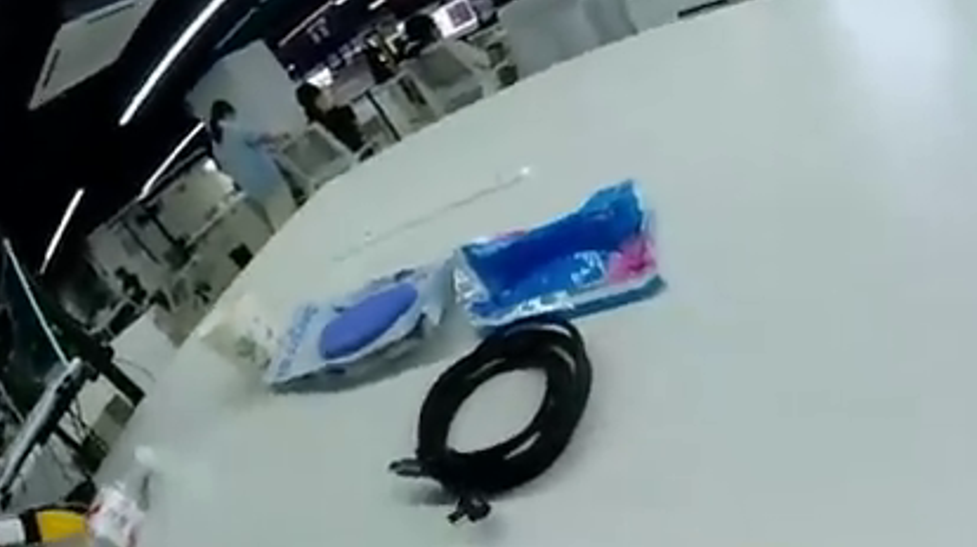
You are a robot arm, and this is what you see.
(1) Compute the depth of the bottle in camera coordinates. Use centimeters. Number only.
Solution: 37.9
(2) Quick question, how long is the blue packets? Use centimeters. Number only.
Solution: 13.3
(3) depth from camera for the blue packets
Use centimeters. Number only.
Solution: 31.3
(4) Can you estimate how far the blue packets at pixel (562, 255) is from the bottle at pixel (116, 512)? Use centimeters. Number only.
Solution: 46.7
